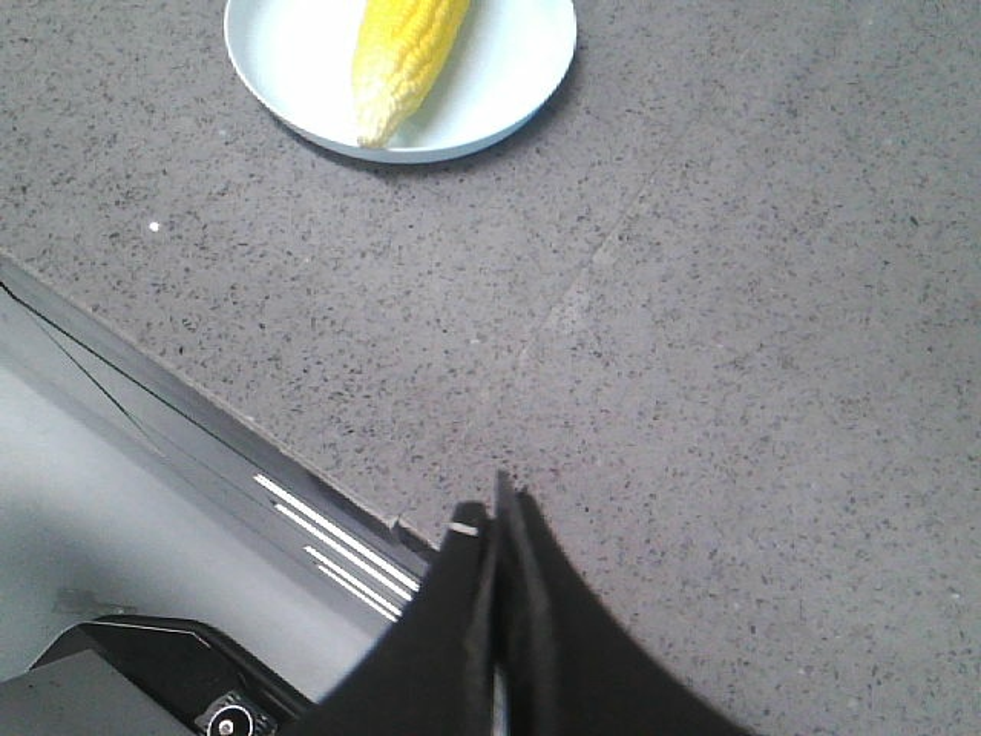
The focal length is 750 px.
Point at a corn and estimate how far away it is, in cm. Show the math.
Location: (406, 37)
Opposite edges: (354, 55), (435, 79)
Span in the image = sqrt((435 - 354)^2 + (79 - 55)^2) = 84 px
True span: about 3.9 cm
Depth = focal length * true span / span in the image = 750 * 3.9 / 84 = 34.8 cm
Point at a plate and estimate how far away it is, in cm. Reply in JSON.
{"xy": [292, 46], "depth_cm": 40.9}
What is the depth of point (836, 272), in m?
0.37
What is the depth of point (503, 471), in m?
0.31
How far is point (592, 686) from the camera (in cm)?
6.8
